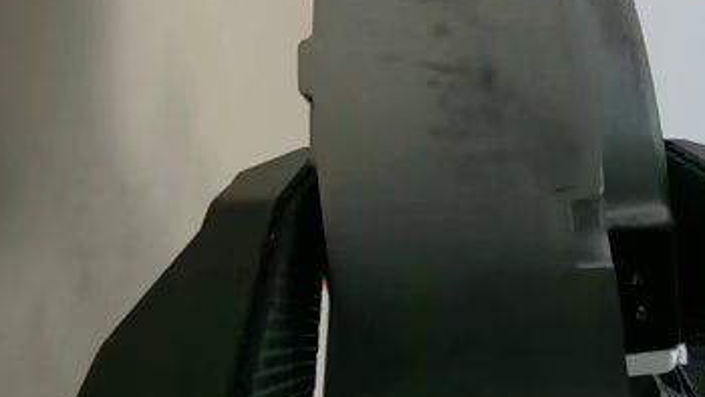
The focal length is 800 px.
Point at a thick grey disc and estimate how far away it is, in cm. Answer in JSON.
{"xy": [468, 226], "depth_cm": 7.8}
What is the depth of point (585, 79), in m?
0.08
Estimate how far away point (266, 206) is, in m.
0.08
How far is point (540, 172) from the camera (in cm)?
7.7
